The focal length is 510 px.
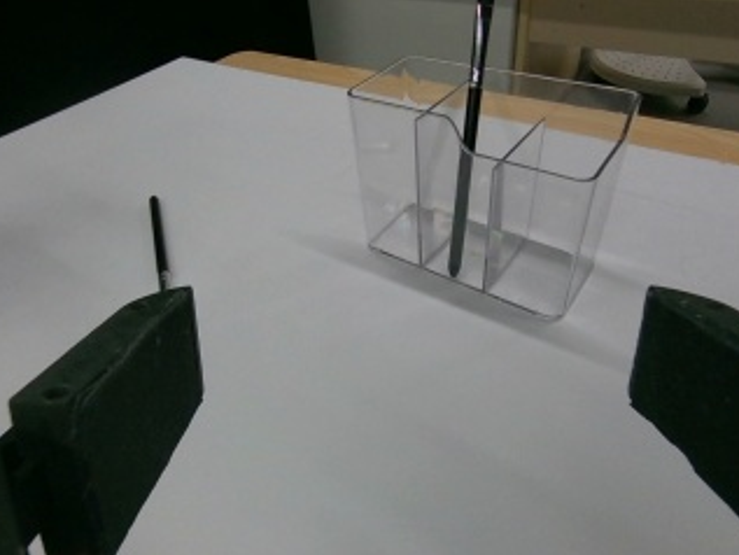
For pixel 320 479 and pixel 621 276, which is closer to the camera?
pixel 320 479

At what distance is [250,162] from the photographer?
42.3 centimetres

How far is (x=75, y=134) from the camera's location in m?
0.503

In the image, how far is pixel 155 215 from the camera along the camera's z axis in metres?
0.366

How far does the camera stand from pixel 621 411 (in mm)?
222

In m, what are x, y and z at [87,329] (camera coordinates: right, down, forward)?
(-0.164, 0.031, 0.293)

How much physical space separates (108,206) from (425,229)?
262mm

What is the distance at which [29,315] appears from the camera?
30.6cm

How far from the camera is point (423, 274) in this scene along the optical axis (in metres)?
0.301

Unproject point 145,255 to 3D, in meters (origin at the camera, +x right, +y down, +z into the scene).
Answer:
(-0.151, -0.015, 0.341)

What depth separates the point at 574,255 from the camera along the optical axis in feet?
0.763

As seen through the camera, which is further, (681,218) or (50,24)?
(50,24)

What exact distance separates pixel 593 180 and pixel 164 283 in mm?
246

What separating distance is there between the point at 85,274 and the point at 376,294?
19.6 cm

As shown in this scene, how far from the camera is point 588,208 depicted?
215mm

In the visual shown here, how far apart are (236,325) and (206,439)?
70mm

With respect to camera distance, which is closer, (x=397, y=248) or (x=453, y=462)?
(x=453, y=462)

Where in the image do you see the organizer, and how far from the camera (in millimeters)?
[565, 218], 222 millimeters
